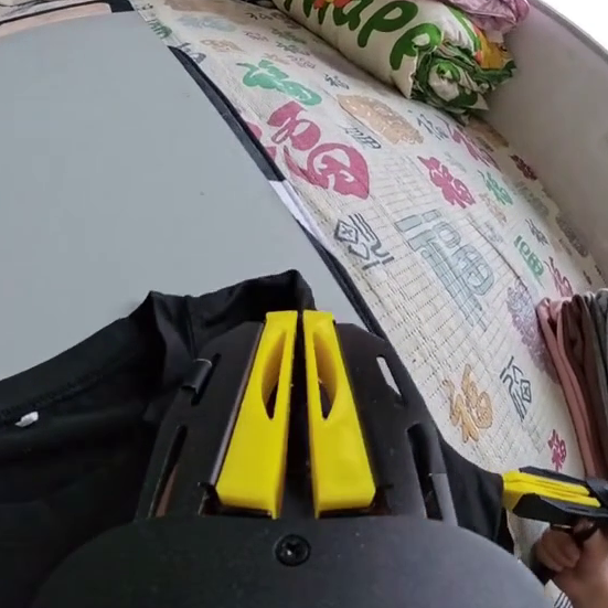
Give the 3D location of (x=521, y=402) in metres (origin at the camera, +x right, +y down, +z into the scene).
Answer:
(0.294, 0.131, 0.346)

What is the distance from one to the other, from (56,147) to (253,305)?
0.301m

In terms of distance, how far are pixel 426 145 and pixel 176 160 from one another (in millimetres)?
598

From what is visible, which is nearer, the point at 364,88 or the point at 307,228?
the point at 307,228

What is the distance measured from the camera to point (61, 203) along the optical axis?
23.1 cm

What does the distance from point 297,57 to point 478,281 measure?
71.8 cm

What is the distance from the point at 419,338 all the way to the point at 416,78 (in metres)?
0.883

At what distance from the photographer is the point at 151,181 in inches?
10.94

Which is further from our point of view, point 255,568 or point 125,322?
point 125,322

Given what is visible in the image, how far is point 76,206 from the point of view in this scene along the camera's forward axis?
0.771ft

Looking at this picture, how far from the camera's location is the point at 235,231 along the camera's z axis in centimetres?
28.3

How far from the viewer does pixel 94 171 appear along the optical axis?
260mm

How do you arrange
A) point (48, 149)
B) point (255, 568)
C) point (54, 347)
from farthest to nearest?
point (48, 149), point (54, 347), point (255, 568)

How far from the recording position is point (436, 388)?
301 mm

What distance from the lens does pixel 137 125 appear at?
0.312 m

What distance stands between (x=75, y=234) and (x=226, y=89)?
1.252 feet

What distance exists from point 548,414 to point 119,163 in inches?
25.57

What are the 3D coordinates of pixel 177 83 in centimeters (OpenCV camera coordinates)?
(-19.5, -34.2, 38.4)

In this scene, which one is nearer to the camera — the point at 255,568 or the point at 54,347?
the point at 255,568

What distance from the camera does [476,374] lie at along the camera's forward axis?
0.333 m

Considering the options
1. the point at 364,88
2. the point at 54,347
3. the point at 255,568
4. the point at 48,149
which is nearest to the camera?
the point at 255,568

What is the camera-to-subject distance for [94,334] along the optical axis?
191 millimetres

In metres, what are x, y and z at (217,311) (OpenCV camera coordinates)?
(-0.063, 0.005, 0.221)
